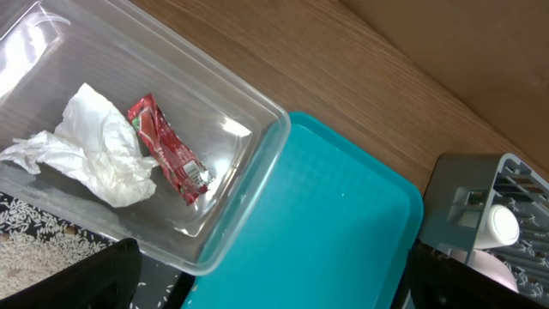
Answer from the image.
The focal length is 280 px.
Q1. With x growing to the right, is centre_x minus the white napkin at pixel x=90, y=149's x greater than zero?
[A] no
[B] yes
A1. [B] yes

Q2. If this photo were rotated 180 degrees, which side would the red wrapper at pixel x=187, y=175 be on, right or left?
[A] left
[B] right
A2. [B] right

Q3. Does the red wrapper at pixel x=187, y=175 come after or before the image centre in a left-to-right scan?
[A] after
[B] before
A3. [B] before

